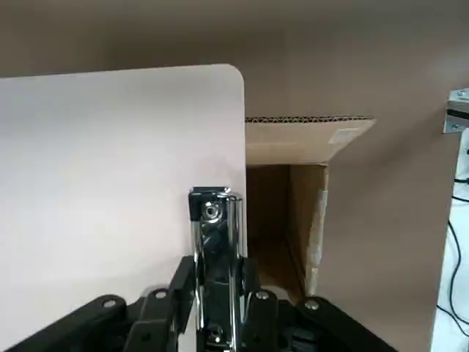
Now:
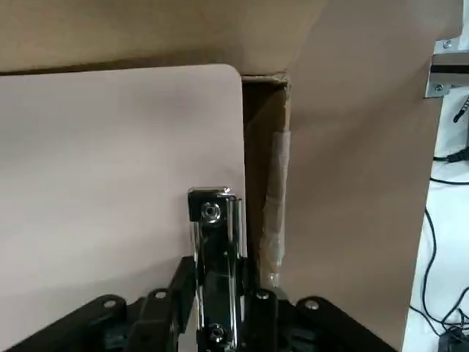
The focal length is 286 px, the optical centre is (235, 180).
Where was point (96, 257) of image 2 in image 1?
hidden
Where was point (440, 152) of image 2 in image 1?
[460, 175]
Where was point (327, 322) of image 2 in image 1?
on the gripper
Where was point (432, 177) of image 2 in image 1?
[455, 196]
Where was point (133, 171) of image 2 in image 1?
hidden
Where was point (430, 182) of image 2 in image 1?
[452, 200]
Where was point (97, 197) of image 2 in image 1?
hidden
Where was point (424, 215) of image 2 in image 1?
[448, 227]
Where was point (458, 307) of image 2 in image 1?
out of view
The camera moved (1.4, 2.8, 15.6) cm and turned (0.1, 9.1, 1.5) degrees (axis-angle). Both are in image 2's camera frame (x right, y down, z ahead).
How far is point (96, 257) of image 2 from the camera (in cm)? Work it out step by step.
In image 1: hidden, so can't triangulate
Depth ≈ 15.5 cm
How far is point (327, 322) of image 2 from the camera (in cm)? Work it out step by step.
In image 1: it moves with the camera, so can't triangulate
Depth ≈ 9.2 cm
